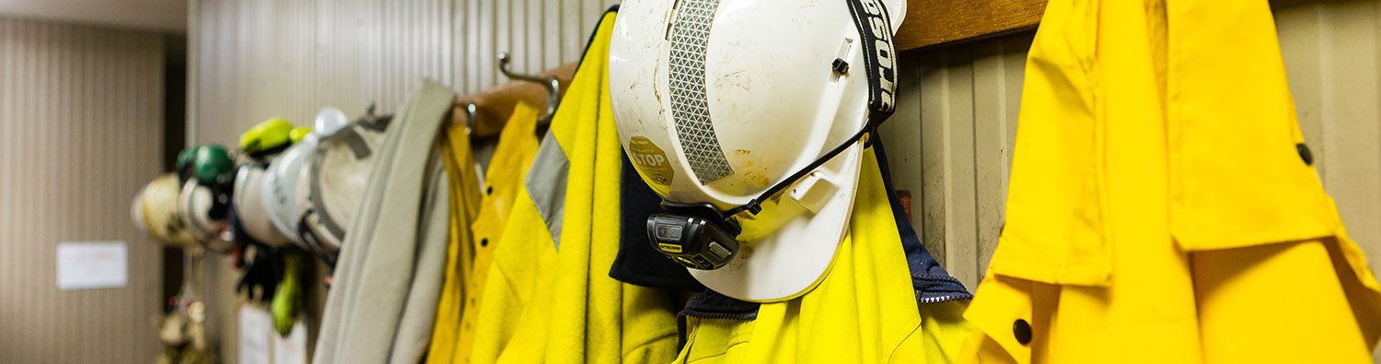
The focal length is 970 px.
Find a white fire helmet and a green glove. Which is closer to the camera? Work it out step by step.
White fire helmet: at (337, 183), depth ≈ 170.4 cm
Green glove: at (287, 294), depth ≈ 227.9 cm
Compare the depths: 170.4 < 227.9
Answer: white fire helmet
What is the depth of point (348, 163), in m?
1.71
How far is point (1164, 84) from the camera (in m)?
0.81
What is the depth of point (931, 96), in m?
1.05
